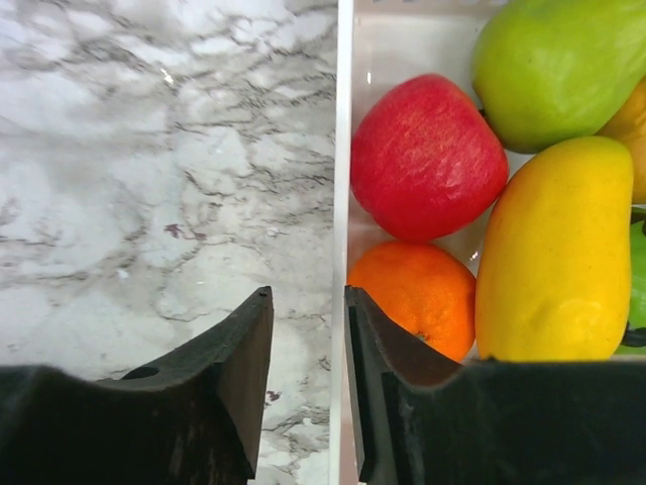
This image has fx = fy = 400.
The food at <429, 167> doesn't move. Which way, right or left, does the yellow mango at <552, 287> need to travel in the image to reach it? left
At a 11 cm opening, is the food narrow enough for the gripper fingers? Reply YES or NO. YES
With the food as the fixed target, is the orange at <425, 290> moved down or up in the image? up
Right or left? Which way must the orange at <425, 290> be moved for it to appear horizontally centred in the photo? left
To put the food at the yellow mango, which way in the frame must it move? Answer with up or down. down
